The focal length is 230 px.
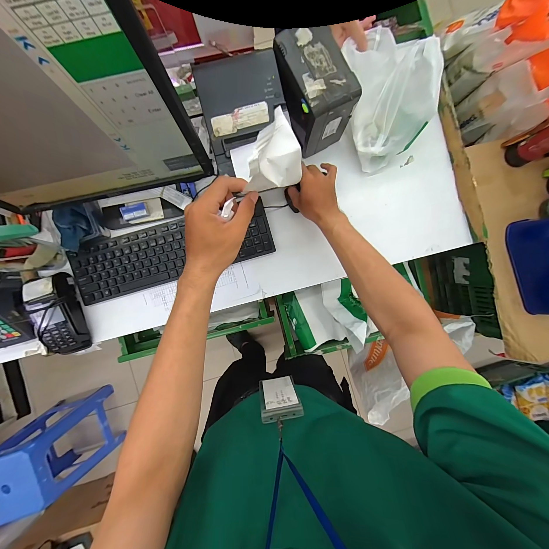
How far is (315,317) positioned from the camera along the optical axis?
2.316 ft

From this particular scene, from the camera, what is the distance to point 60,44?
0.697ft

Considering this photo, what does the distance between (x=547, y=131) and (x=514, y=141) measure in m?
0.056

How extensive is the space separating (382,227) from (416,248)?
0.090m

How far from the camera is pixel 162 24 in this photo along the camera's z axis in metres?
0.345

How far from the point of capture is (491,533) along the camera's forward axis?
0.139 m

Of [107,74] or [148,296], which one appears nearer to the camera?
[107,74]

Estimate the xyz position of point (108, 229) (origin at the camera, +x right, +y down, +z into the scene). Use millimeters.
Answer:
(-368, -99, 514)

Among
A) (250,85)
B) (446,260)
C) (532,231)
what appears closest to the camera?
(250,85)

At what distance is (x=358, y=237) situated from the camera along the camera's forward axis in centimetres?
39.6

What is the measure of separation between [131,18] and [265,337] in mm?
1259

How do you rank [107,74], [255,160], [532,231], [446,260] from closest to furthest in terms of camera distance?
1. [255,160]
2. [107,74]
3. [532,231]
4. [446,260]

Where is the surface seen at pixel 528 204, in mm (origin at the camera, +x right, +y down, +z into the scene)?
(589, -163, 539)

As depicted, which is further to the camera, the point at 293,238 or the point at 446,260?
the point at 446,260

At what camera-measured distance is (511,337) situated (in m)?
0.532

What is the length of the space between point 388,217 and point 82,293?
70.3 centimetres

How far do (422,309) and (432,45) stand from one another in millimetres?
459

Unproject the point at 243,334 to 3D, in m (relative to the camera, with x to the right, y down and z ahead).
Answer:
(-0.172, 0.337, 1.309)

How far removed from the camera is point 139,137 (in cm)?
32.5

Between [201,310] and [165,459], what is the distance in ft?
0.527

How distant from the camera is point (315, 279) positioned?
1.770 ft

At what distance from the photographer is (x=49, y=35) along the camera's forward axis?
0.205 m

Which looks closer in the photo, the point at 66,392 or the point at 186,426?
the point at 186,426
